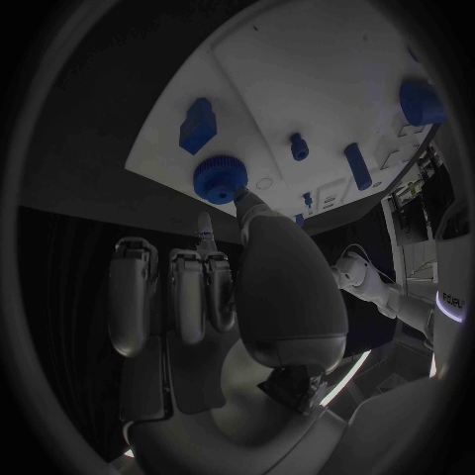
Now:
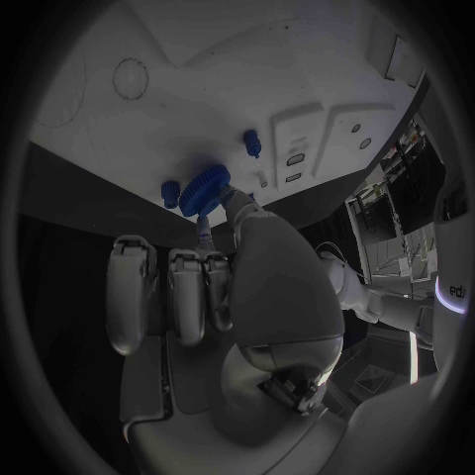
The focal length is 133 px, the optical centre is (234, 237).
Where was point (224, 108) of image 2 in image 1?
[297, 188]
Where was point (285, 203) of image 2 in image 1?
[322, 215]
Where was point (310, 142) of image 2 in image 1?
[338, 193]
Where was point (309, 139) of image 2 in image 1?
[337, 192]
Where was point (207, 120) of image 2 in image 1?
[289, 192]
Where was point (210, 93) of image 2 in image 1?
[293, 185]
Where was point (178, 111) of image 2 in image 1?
[278, 191]
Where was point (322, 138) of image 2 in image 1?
[345, 187]
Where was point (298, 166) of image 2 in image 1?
[331, 202]
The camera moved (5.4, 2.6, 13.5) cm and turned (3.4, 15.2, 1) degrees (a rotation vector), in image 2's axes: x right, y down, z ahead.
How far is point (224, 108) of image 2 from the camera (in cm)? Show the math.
Same point in image 1: (297, 188)
Lens distortion: too large to triangulate
Estimated depth ≈ 8.2 cm
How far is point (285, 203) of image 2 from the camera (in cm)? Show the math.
Same point in image 1: (322, 215)
Lens distortion: too large to triangulate
Estimated depth ≈ 28.5 cm
